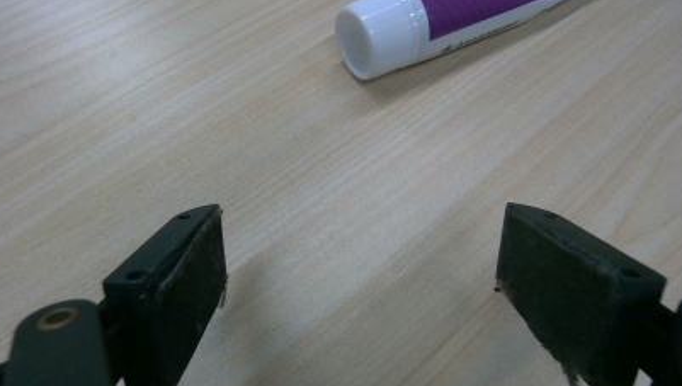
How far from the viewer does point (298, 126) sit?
0.139 m

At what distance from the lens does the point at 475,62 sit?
15.6 cm

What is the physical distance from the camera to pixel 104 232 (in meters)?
0.119

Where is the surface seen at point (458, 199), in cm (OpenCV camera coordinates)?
(4.0, 0.2, 12.8)

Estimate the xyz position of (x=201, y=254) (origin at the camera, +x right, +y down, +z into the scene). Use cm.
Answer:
(-3.0, 1.3, 7.9)

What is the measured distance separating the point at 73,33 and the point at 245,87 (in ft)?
0.273

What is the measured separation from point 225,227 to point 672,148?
0.165 metres

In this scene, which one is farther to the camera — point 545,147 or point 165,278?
point 545,147

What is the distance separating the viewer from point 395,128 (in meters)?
0.140

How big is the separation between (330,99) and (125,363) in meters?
0.111

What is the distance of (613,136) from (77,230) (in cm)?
19.4

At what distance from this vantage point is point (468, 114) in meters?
0.144

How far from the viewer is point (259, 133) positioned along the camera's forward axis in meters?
0.137

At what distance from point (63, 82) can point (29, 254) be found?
72mm

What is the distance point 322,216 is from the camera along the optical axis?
0.124 m

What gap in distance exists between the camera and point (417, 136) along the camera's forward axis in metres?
0.139

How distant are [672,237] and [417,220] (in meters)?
0.085

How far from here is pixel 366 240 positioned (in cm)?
12.1

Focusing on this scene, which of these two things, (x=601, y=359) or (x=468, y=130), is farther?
(x=468, y=130)

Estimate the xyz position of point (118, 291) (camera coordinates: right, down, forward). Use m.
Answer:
(-0.036, 0.016, 0.059)
